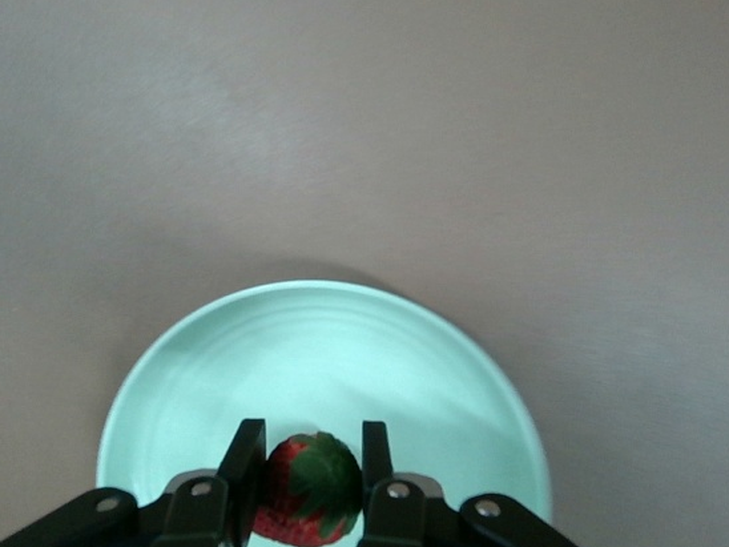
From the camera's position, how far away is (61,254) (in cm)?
24.6

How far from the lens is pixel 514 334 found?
23.9 cm

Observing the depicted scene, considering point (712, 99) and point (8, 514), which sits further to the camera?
point (8, 514)

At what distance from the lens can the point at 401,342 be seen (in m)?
0.230

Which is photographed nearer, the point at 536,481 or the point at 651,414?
the point at 536,481

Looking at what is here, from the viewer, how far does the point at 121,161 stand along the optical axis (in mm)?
240

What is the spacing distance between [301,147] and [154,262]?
8.9 centimetres

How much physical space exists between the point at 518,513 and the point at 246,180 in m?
0.181

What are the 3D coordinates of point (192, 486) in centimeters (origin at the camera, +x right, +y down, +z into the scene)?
(-4.0, 4.9, 11.7)

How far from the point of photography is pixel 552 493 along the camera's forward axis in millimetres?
245

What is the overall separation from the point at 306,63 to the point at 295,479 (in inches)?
7.00

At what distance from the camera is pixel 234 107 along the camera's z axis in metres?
0.235

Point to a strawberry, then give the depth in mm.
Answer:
(305, 489), 137 mm

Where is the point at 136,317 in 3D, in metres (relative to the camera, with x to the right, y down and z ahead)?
(-0.111, 0.021, 0.246)

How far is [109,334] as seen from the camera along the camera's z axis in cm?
24.8

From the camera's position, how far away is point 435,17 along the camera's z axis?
22.8 cm

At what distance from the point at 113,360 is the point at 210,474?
151mm
